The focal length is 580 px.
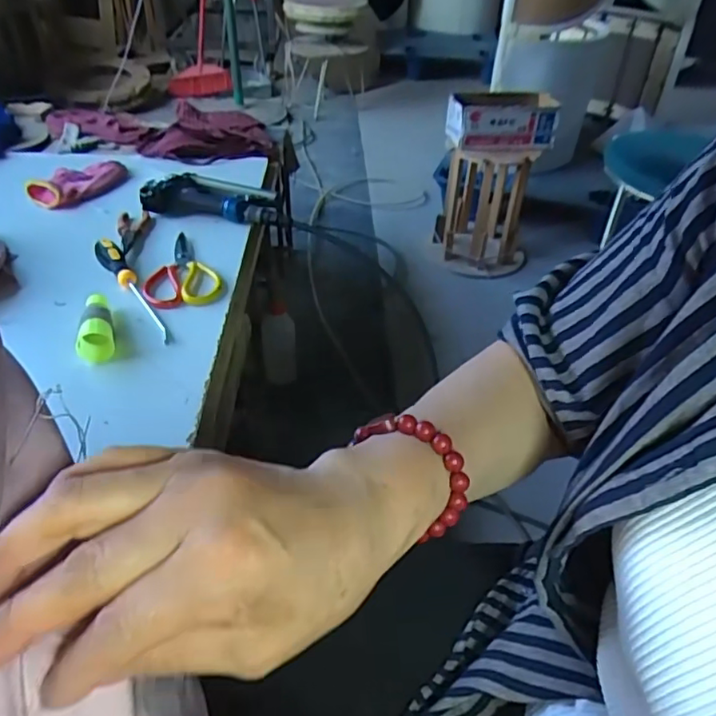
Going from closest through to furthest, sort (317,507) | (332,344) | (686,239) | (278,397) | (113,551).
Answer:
1. (113,551)
2. (317,507)
3. (686,239)
4. (278,397)
5. (332,344)

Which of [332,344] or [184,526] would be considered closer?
[184,526]

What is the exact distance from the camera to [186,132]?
105.6cm

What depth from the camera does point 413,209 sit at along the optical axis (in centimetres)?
178.5

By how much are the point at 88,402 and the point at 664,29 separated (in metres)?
1.731

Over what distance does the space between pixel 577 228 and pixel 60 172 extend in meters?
1.310

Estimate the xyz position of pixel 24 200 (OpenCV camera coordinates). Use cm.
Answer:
(-50.0, -23.6, 87.0)

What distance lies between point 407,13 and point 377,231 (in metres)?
0.953

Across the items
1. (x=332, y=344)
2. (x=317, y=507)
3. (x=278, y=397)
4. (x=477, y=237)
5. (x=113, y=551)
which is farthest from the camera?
(x=477, y=237)

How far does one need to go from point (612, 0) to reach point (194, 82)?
1291 millimetres

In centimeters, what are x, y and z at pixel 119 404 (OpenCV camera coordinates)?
(-25.3, 5.0, 61.5)

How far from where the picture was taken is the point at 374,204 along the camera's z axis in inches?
70.41

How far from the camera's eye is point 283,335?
3.841ft

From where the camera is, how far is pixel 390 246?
163.6cm

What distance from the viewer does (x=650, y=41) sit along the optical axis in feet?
5.310

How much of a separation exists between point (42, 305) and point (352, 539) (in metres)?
0.666

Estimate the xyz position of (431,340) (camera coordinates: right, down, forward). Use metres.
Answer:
(0.181, -0.044, 1.436)

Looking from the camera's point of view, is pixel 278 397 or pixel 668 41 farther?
pixel 668 41

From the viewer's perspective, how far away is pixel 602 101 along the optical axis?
172.1cm

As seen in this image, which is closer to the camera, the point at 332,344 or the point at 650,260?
the point at 650,260

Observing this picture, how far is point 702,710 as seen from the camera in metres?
0.200

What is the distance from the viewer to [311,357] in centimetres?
131.5

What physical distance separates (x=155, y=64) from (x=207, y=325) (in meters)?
1.560
